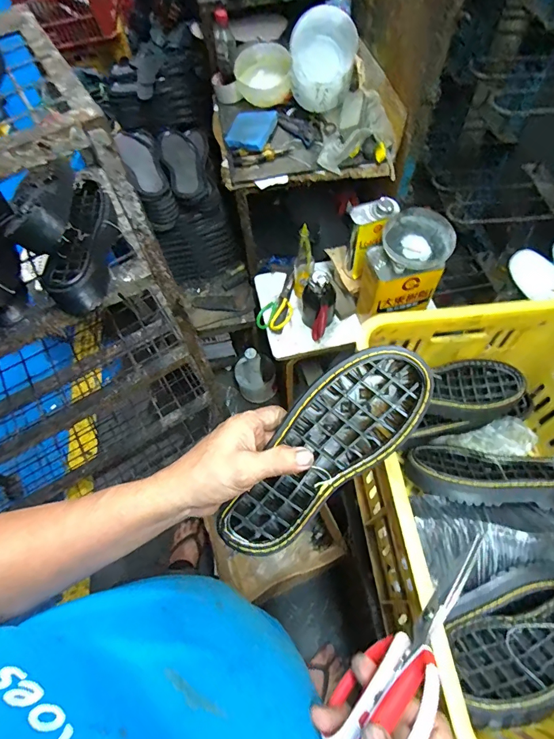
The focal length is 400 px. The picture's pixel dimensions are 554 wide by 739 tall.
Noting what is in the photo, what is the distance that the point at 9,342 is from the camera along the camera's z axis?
573mm

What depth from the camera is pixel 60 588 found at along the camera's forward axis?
363 millimetres

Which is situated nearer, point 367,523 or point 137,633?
point 137,633

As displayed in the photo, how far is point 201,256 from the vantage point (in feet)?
4.081

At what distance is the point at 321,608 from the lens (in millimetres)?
1175

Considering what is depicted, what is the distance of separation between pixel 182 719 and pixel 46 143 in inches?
20.01

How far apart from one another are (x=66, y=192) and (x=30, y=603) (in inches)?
21.02

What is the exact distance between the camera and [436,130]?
4.495 feet

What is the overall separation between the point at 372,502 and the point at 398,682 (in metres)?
0.325

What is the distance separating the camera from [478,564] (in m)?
0.553

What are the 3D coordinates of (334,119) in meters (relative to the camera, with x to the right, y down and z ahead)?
(0.146, -0.631, 1.004)

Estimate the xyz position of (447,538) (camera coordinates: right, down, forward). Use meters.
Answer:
(0.236, 0.234, 0.553)

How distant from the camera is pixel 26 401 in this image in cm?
107.3

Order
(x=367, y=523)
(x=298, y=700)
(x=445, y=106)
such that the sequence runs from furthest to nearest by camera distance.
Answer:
(x=445, y=106)
(x=367, y=523)
(x=298, y=700)

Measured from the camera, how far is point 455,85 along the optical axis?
127.0cm

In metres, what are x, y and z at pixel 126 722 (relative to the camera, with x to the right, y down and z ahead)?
(-0.084, 0.197, 0.222)

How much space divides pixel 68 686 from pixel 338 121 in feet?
3.708

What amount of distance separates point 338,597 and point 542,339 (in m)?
0.926

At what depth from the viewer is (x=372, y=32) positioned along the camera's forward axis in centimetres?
100.2

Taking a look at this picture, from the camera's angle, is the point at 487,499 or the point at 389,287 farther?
the point at 389,287

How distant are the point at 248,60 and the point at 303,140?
273 millimetres

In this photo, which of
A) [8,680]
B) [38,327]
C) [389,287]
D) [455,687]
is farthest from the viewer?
[389,287]

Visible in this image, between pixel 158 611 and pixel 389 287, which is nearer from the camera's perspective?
pixel 158 611
